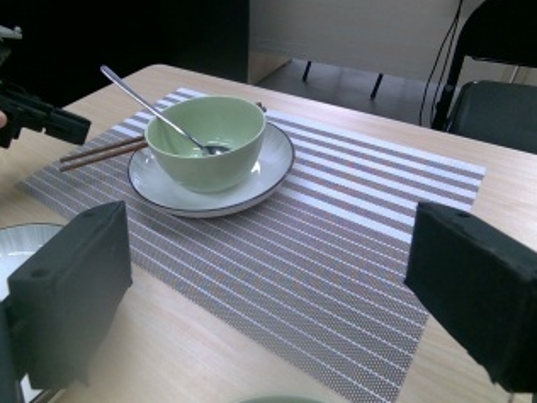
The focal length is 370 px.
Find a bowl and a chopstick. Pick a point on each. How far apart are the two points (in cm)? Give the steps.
Bowl: at (221, 118), depth ≈ 42.0 cm
Chopstick: at (131, 143), depth ≈ 42.6 cm
Gap in the image plane ≈ 10.8 cm
Depth gap = 42.6 - 42.0 = 0.6 cm
Distance = √(gap in the image plane² + depth gap²) = √(10.8² + 0.6²) = 10.8 cm
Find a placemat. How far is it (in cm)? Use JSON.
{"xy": [293, 264], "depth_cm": 32.1}
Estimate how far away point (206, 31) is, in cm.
151.6
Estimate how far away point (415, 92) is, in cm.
186.7
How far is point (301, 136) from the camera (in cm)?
46.9
